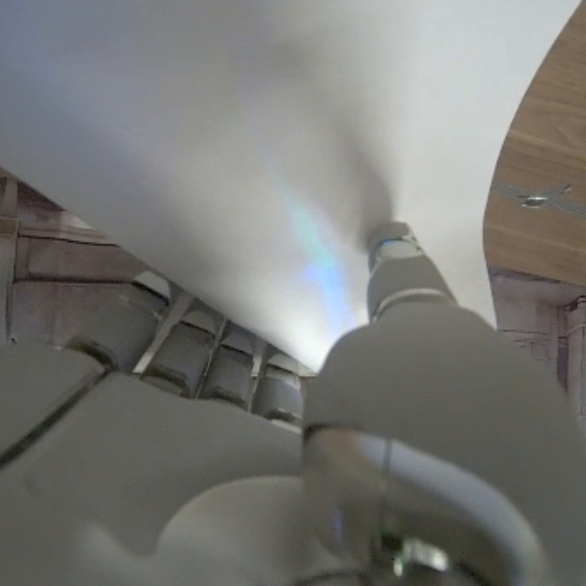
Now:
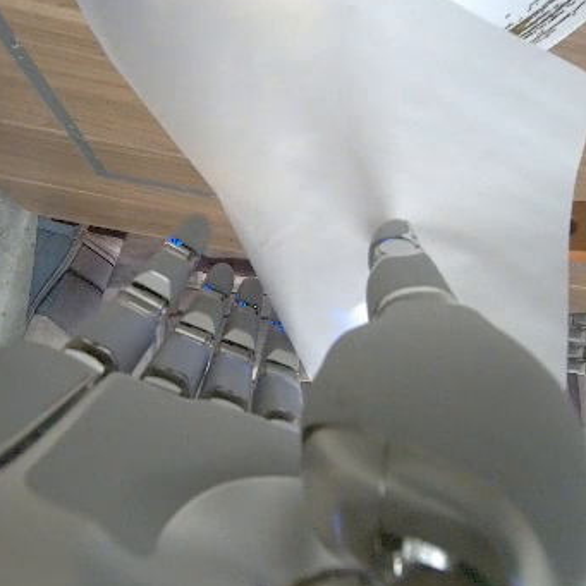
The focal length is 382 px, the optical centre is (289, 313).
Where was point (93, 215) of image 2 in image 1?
out of view
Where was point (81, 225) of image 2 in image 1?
out of view
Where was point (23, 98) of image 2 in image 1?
out of view
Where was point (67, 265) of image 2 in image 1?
out of view
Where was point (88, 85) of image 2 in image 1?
out of view
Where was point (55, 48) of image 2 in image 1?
out of view
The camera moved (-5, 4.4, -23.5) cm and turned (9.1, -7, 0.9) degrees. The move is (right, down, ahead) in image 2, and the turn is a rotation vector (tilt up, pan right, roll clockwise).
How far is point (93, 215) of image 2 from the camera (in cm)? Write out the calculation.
In image 1: out of view, so can't triangulate
Depth ≈ 71.5 cm
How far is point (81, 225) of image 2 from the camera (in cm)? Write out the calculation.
In image 1: out of view, so can't triangulate
Depth ≈ 77.5 cm
